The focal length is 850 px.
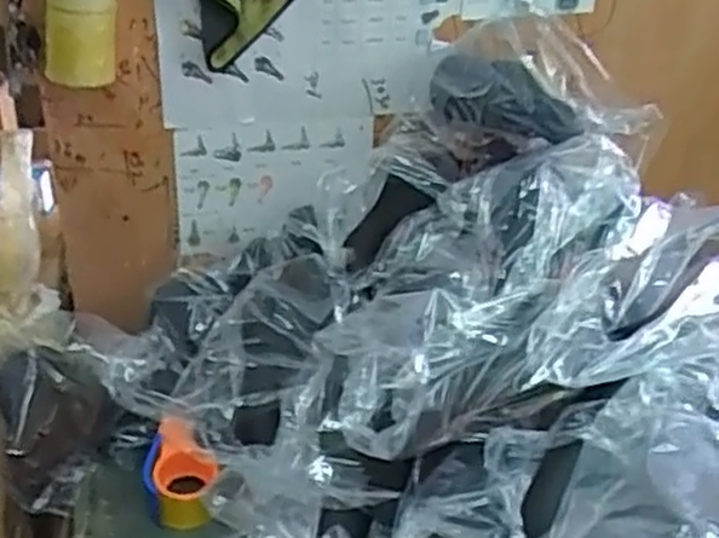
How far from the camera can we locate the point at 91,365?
109.8cm

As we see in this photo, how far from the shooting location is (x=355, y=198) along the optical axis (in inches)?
45.12

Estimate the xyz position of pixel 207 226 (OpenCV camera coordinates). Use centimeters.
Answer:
(-22.0, -6.1, 122.5)

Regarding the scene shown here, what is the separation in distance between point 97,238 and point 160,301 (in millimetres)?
163

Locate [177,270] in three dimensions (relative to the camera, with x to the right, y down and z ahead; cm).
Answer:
(-25.6, 0.2, 118.9)

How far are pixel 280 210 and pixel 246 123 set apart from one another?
0.137 m

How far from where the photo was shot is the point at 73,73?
1.012 metres

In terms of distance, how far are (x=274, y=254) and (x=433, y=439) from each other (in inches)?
17.89

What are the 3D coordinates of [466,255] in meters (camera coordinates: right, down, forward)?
(0.129, -0.016, 1.037)

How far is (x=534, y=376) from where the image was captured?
0.757 meters

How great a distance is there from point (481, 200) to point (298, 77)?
0.325m

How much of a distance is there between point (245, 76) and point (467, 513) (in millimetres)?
665

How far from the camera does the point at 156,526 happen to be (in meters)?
1.041

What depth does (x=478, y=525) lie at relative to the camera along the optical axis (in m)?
0.712

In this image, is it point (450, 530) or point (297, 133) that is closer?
point (450, 530)

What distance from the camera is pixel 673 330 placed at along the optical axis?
2.508 ft

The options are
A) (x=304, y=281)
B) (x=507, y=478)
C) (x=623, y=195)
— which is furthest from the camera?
(x=304, y=281)

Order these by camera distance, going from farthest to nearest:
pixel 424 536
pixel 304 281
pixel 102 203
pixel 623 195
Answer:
1. pixel 102 203
2. pixel 304 281
3. pixel 623 195
4. pixel 424 536

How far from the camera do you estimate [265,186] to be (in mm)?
1215

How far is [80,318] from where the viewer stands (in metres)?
1.129

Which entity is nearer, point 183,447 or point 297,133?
point 183,447

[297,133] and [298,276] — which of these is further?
[297,133]

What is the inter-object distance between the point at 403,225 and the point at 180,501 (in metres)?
0.434
